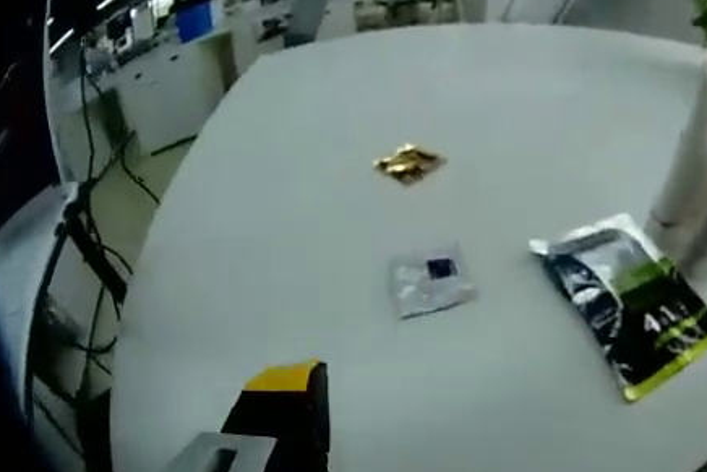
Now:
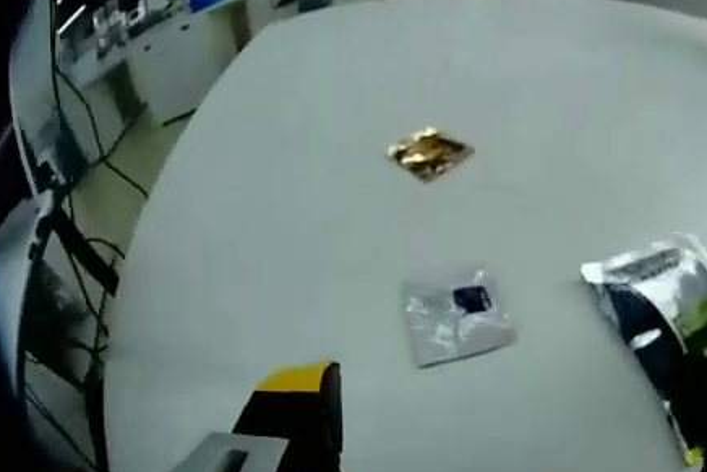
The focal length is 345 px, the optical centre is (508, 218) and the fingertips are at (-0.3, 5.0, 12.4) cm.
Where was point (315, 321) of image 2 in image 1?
[309, 306]
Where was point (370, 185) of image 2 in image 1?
[357, 192]
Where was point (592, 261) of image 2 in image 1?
[539, 238]
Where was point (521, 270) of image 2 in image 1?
[483, 245]
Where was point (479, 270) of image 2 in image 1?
[449, 245]
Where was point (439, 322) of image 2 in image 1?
[416, 285]
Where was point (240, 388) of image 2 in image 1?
[238, 370]
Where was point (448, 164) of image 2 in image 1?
[424, 172]
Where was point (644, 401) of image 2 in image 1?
[587, 347]
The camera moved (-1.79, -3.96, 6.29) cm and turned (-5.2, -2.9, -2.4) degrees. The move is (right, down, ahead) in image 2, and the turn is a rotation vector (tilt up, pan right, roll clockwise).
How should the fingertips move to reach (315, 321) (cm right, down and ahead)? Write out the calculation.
Match in image 1: (309, 306)
Lens distortion: too large to triangulate
Depth: about 19.8 cm
Right of the camera: about -13.0 cm
Down from the camera: about 6.9 cm
Offset = (right, down, depth) - fingertips = (-13.0, 6.9, 19.8) - (-0.3, 5.0, 12.4) = (-12.7, 1.9, 7.4) cm
Is that point where the fingertips would close? no
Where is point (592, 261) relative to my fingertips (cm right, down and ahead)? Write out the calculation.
Match in image 1: (539, 238)
Lens distortion: small
With the camera's turn undone = (539, 238) rotated by (5.2, 2.9, 2.4) degrees = (556, 208)
Shift in y = 208 - 261 = -53 px
Pixels from centre = 208 - 218 = -10 px
Depth = (focal length * move down - pixels from centre * move ahead) / shift = (345 * (-3.96) - (-10) * 6.29) / (-53) = (-1366.2 - (-62.9)) / (-53) = -1303.3 / (-53) = 24.6 cm
Right of the camera: about 6.2 cm
Down from the camera: about 3.2 cm
Offset = (right, down, depth) - fingertips = (6.2, 3.2, 24.6) - (-0.3, 5.0, 12.4) = (6.5, -1.8, 12.2) cm
Is that point where the fingertips would close? no
